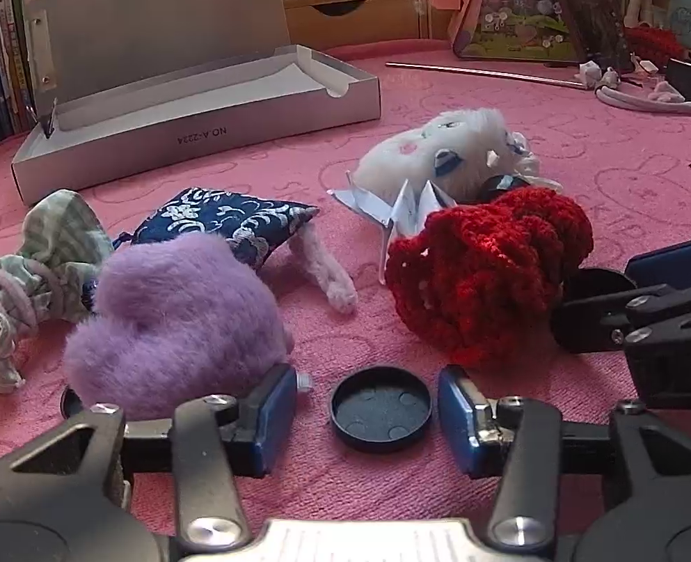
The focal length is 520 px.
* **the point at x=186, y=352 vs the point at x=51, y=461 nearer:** The point at x=51, y=461
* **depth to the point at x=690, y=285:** 16.4 cm
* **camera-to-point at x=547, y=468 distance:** 7.7 cm
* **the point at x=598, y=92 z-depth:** 43.5 cm
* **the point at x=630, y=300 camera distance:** 14.4 cm
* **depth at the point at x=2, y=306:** 17.7 cm
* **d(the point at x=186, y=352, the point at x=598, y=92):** 45.3 cm
